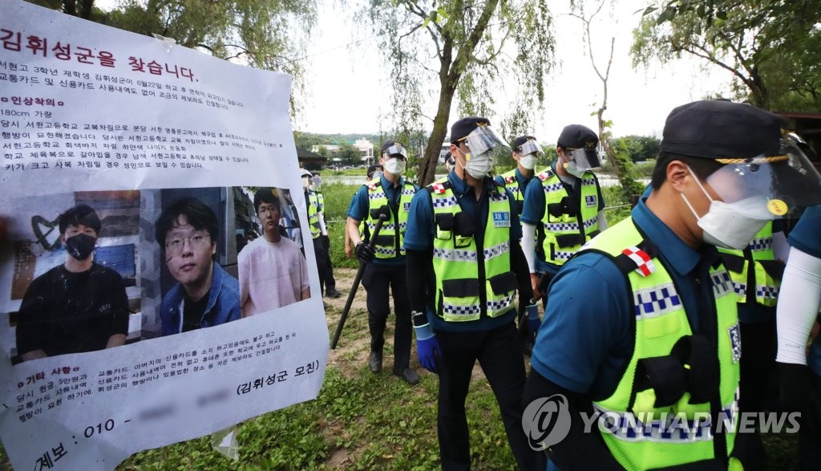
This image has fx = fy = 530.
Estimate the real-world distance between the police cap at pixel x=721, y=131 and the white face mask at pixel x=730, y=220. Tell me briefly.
Just about 14.1 cm.
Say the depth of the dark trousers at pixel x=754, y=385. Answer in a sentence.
It's about 163.7 cm away.
